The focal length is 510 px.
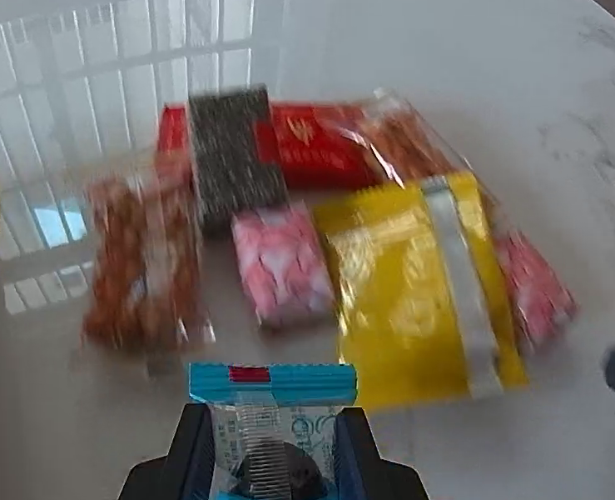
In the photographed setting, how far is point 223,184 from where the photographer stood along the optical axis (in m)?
0.196

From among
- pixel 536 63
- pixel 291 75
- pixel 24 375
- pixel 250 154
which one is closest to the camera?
pixel 24 375

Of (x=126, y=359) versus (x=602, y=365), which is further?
(x=602, y=365)

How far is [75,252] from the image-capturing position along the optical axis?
0.673ft

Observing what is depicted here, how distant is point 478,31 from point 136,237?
0.341 m

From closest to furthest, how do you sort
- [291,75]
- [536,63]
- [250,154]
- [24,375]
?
[24,375]
[250,154]
[291,75]
[536,63]

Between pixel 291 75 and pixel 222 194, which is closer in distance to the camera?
pixel 222 194

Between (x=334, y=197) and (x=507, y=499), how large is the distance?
0.495 ft

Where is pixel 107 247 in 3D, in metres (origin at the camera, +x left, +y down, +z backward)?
(0.075, -0.002, -0.183)

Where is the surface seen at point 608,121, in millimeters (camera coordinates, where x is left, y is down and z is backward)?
(-233, -102, -339)

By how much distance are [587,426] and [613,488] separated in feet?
0.100

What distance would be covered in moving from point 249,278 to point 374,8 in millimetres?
296

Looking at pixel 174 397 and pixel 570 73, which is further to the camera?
pixel 570 73

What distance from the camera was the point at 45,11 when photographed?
33.6cm

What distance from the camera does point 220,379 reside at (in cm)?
11.9

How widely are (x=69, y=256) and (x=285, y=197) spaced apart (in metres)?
0.096

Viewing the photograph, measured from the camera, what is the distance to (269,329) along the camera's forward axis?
0.195m

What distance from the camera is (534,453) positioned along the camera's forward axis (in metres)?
0.177

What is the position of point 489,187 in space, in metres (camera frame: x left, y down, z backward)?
(-0.099, -0.035, -0.265)

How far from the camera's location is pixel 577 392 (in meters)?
0.196

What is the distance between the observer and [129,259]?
0.180 metres

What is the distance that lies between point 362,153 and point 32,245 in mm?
156

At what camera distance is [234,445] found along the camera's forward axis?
115 millimetres
